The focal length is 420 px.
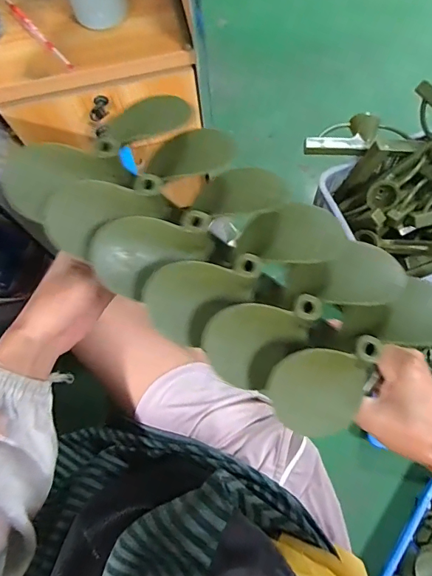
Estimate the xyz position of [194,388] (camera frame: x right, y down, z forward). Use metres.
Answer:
(-0.029, 0.138, 0.587)

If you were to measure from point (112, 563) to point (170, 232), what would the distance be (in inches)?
13.43

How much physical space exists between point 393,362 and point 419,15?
1949 mm

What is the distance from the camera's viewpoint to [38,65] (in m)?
0.61

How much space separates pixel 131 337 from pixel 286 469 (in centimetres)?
28.2

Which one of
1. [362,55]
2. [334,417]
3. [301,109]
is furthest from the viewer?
[362,55]

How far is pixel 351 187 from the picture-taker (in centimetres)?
111.2

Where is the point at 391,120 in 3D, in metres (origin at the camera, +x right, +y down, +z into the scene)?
(0.690, -0.662, 1.611)

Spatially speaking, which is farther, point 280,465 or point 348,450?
point 348,450

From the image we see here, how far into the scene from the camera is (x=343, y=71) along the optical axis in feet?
5.73

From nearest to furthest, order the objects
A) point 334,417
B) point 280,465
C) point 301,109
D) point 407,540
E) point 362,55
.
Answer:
point 334,417 < point 280,465 < point 407,540 < point 301,109 < point 362,55

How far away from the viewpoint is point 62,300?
366 millimetres

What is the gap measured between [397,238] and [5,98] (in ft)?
2.97

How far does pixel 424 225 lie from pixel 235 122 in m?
0.73

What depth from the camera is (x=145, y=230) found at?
31.0 centimetres

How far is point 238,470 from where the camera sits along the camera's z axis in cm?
49.5

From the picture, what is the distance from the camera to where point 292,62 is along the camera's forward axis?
5.729 ft

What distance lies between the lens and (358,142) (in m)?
1.03

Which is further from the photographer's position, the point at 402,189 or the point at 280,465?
the point at 402,189

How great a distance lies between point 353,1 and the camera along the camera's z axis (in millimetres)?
1774

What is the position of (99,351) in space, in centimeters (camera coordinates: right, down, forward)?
(-16.8, 9.2, 62.0)

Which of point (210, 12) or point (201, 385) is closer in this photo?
point (201, 385)

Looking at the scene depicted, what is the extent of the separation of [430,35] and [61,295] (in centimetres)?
196.4
